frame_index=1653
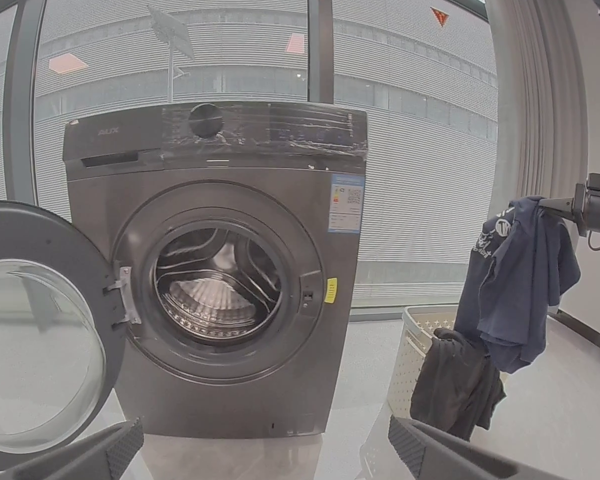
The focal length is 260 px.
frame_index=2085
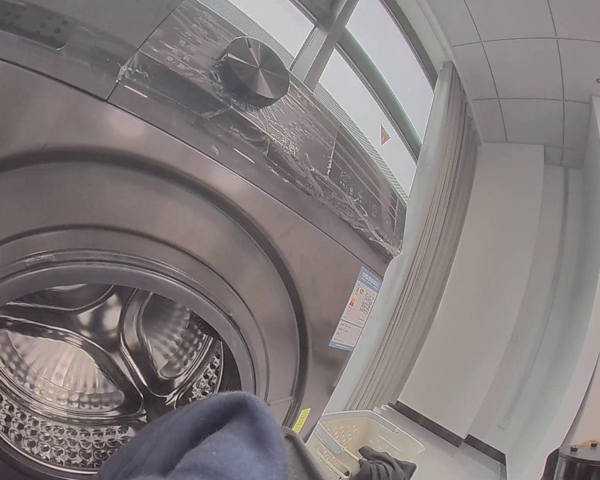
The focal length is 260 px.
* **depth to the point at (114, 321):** 14.6 inches
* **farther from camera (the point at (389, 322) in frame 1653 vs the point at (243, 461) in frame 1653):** the point at (389, 322) in frame 1653
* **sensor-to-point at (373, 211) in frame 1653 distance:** 54.1 inches
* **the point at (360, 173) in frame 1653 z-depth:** 19.6 inches
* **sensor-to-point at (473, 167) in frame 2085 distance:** 98.8 inches
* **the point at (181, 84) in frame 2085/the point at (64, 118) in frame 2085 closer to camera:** the point at (64, 118) in frame 2085
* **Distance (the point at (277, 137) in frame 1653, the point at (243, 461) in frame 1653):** 30.3 inches
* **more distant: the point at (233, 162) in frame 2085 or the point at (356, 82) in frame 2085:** the point at (356, 82) in frame 2085
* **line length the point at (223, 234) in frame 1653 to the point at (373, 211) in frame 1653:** 40.5 inches
